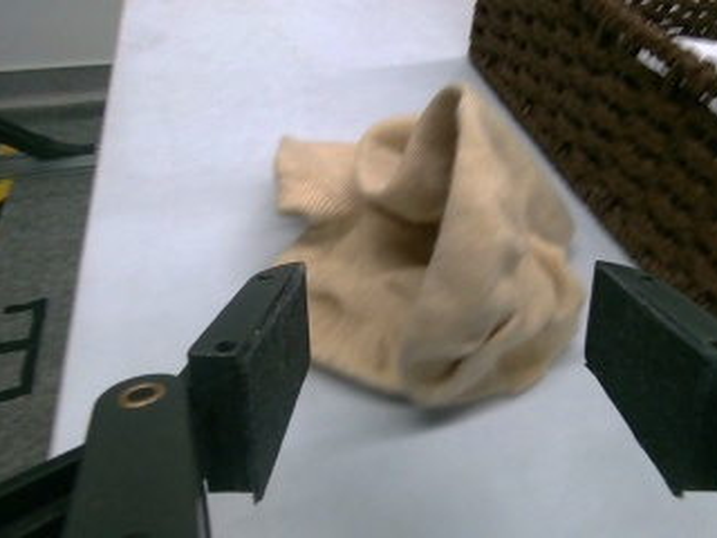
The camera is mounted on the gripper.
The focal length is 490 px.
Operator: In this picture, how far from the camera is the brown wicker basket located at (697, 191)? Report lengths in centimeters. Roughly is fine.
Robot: 15 centimeters
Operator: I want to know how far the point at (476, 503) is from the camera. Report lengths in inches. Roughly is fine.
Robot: 5 inches
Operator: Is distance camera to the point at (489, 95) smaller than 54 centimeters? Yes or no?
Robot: Yes
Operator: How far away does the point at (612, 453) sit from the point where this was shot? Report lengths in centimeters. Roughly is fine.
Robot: 14 centimeters
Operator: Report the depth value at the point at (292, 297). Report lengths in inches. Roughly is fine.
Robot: 4 inches
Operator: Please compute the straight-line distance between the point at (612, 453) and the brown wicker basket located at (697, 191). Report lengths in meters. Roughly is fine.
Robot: 0.09 meters
